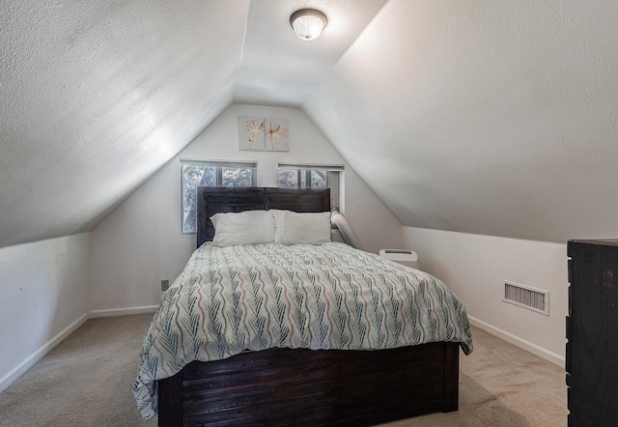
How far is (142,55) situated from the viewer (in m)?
1.29

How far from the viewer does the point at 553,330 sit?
2.17 m

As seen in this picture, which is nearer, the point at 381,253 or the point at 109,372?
the point at 109,372

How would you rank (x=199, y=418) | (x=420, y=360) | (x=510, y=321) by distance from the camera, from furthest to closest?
(x=510, y=321) → (x=420, y=360) → (x=199, y=418)

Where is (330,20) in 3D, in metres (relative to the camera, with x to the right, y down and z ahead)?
(0.14, -1.24, 1.93)

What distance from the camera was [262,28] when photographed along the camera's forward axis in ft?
6.76

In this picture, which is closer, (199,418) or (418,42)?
(199,418)

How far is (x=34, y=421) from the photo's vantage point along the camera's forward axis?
1.55 meters

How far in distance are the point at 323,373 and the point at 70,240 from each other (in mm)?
2597

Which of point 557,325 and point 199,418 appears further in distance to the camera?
point 557,325

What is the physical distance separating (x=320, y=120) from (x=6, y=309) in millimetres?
3100

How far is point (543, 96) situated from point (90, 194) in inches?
110

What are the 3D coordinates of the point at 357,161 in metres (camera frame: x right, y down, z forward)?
(0.58, -0.61, 3.55)

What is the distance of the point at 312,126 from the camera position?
3.75 metres

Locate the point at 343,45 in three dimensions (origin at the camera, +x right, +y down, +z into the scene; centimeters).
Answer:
(25, -123, 221)

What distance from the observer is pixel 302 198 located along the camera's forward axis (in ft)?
11.6

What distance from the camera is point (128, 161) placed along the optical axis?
2201 mm

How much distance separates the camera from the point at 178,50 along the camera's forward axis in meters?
1.51

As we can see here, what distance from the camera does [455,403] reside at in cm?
164

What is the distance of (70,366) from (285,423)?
1715 millimetres

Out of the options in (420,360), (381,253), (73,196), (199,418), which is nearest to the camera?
(199,418)

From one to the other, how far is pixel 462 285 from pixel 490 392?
1.39 m

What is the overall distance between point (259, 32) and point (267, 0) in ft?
1.08
